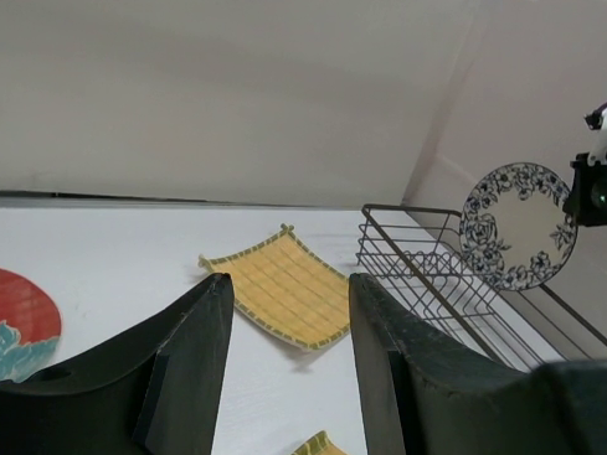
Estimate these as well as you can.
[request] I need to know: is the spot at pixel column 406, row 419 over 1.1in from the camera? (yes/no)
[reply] Yes
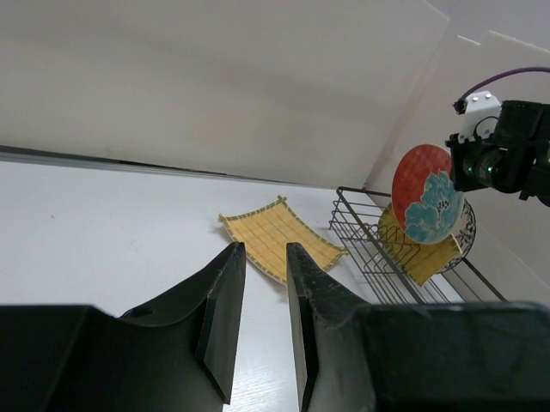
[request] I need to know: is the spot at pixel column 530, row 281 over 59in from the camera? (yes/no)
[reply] No
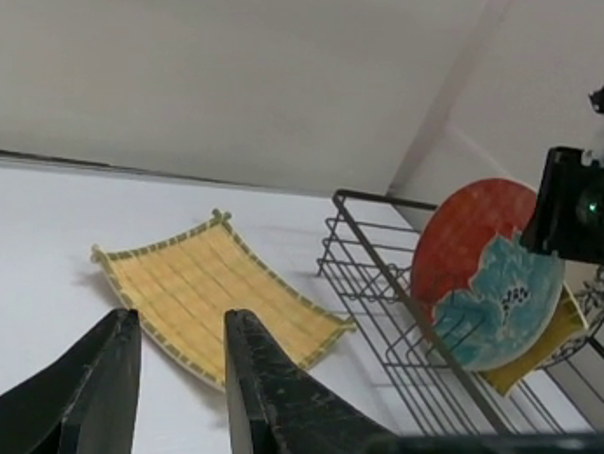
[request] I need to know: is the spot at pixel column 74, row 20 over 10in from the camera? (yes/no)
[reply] Yes
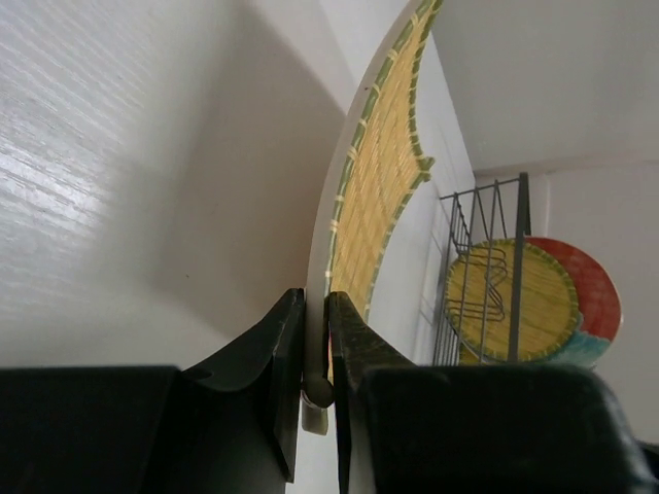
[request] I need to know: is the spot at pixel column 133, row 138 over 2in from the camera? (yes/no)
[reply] Yes
